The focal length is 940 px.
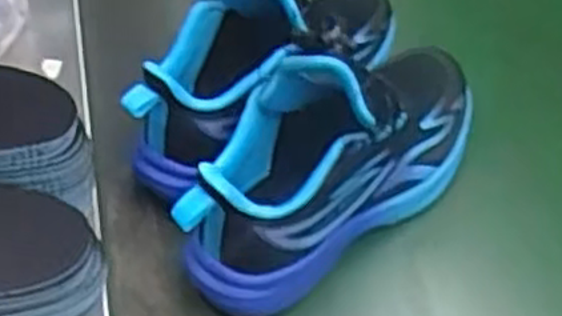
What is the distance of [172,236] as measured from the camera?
65.9 centimetres

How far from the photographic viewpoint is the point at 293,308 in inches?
24.22

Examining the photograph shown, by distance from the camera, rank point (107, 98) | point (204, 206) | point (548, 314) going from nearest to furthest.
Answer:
point (204, 206) → point (548, 314) → point (107, 98)

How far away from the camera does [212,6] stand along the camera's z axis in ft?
2.145

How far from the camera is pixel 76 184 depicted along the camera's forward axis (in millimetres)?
610

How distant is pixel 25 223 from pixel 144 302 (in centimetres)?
9.9

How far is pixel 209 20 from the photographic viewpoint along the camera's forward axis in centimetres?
66.2

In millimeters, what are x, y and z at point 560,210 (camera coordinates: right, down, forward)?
(196, 37, 684)

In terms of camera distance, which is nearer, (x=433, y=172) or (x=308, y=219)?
(x=308, y=219)

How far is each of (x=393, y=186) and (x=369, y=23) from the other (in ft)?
0.491

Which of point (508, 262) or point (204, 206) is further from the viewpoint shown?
point (508, 262)

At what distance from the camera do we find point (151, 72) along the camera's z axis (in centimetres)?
59.1

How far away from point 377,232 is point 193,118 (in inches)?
5.86

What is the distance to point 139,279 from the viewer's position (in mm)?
632

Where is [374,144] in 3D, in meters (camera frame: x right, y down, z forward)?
(0.059, -0.008, 0.605)

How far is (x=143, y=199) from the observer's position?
0.673 meters

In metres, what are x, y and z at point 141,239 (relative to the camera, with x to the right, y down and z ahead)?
(-0.098, 0.057, 0.656)

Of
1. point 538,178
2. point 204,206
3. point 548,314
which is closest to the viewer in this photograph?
point 204,206

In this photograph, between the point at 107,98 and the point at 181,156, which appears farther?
the point at 107,98

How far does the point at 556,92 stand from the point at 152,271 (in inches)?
13.72

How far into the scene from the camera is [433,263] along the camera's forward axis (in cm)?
64.6

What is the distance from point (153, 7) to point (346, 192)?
41.0 centimetres

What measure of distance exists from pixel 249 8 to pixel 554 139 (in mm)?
251
